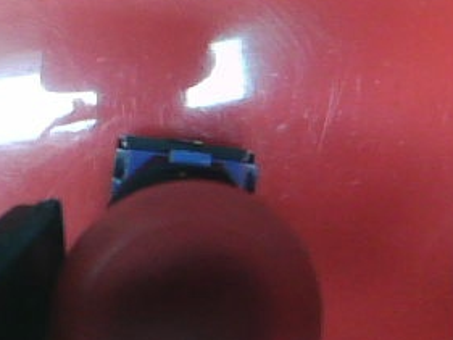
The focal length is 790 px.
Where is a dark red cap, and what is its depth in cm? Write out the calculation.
Position in the image: (187, 323)
Edges: (55, 318), (320, 318)
Size in the image = 320 - 55 = 265 px
Physical size ≈ 3.7 cm
Depth = focal length · physical size / size in the image = 790 · 3.7 / 265 = 11.0 cm
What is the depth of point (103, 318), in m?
0.108
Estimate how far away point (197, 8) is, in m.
0.187
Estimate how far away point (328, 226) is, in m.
0.192
